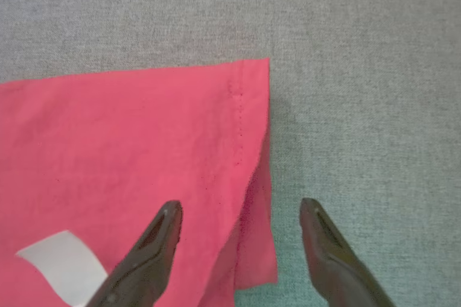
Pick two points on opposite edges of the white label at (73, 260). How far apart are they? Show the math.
Real span ~ 2.3 cm
Edge pixels: (48, 283), (88, 248)
Span in pixels = sqrt((88 - 48)**2 + (283 - 248)**2) = 53 px
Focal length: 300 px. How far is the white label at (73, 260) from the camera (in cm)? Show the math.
Distance from the camera = focal length * real span / span in pixels = 300 * 2.3 / 53 = 13.0 cm
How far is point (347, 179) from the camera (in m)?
0.144
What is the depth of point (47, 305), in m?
0.132
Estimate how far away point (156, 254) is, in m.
0.082
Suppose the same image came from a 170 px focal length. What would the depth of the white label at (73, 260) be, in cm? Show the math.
Distance from the camera = focal length * real span / span in pixels = 170 * 2.3 / 53 = 7.4 cm
